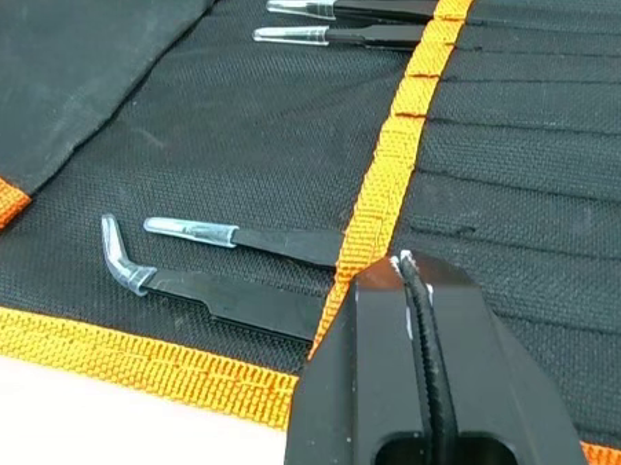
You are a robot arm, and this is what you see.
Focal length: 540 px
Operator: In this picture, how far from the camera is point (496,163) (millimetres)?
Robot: approx. 120 mm
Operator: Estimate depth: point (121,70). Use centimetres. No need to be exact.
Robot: approx. 18 cm
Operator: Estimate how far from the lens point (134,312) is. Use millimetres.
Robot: approx. 117 mm
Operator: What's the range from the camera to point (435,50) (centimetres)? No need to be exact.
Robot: approx. 15 cm
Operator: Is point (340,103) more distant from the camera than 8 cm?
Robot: yes
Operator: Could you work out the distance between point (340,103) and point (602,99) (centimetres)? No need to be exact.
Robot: approx. 7 cm
